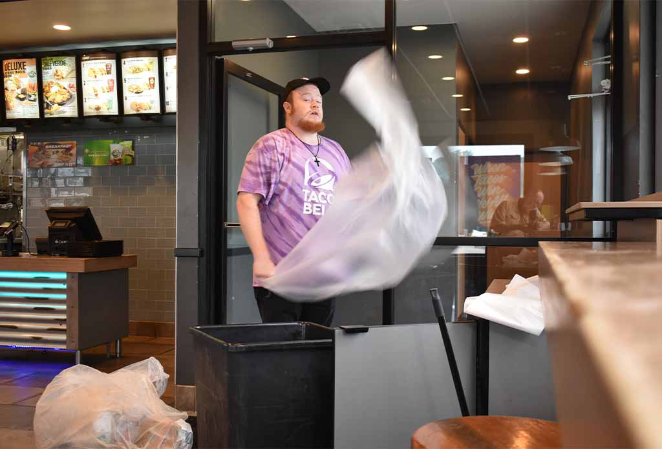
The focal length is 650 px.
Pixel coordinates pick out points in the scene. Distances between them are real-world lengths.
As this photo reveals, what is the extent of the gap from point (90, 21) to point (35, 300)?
2612 mm

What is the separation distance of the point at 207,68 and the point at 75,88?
311cm

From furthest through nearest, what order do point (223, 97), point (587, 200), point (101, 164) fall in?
point (101, 164) → point (223, 97) → point (587, 200)

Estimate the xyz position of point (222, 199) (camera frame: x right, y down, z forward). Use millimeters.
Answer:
(-651, -150, 3920)

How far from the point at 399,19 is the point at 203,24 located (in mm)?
1173

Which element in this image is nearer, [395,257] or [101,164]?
[395,257]

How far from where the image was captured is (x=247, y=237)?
8.44 feet

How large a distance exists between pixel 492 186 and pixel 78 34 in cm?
472

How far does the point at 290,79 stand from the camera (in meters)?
3.89

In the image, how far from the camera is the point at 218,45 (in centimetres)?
384

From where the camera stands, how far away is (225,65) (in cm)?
390

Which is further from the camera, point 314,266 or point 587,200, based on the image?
point 587,200

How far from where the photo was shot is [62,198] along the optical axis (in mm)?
7000

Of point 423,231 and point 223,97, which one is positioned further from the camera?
point 223,97

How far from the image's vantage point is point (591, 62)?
132 inches

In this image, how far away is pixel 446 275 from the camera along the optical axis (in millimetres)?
3533

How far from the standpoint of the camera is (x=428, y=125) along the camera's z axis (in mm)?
3541

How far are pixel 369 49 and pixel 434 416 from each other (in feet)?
8.66

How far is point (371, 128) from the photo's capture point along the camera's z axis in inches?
150

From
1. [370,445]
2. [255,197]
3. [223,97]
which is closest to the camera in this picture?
[370,445]

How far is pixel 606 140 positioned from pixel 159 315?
4.84 metres

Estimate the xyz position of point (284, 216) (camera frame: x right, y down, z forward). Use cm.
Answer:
(-19, -3, 263)

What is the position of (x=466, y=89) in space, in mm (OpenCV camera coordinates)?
(723, -720, 3480)
